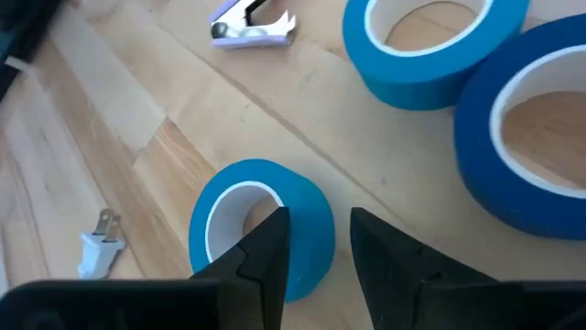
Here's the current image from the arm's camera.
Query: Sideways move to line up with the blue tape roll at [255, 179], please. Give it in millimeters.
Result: From here, 26 millimeters left.
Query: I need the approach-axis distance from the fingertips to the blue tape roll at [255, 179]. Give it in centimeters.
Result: Looks like 1.6 centimeters.
